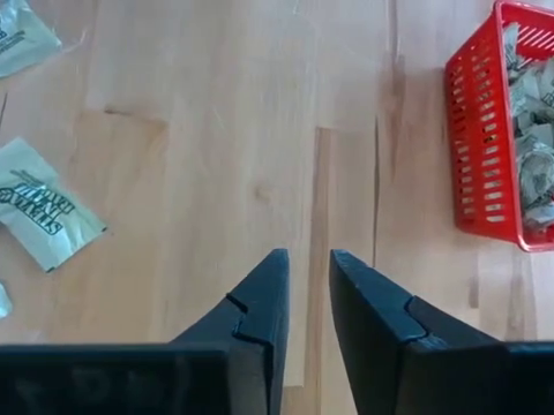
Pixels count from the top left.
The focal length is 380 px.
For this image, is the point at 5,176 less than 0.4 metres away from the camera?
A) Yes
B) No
A) Yes
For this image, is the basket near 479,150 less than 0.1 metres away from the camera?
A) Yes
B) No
B) No
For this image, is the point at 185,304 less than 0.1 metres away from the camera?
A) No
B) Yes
A) No
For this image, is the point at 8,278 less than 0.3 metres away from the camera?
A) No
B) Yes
B) Yes
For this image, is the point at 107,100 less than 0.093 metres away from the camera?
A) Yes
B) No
B) No
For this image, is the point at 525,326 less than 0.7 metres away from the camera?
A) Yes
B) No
A) Yes
